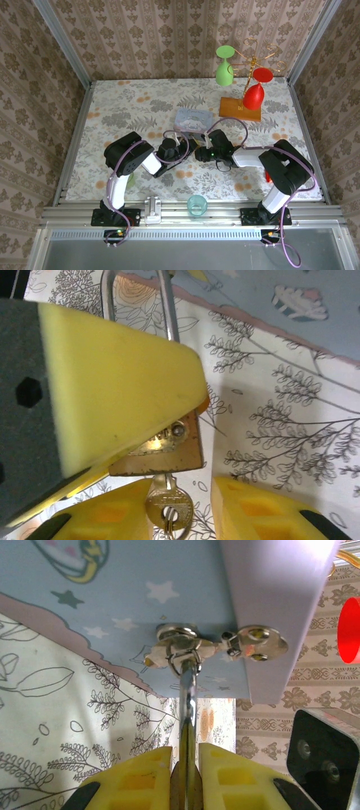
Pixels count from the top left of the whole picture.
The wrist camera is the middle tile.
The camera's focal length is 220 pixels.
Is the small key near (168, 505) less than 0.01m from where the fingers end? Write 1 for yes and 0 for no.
0
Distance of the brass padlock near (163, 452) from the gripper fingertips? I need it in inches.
1.5in
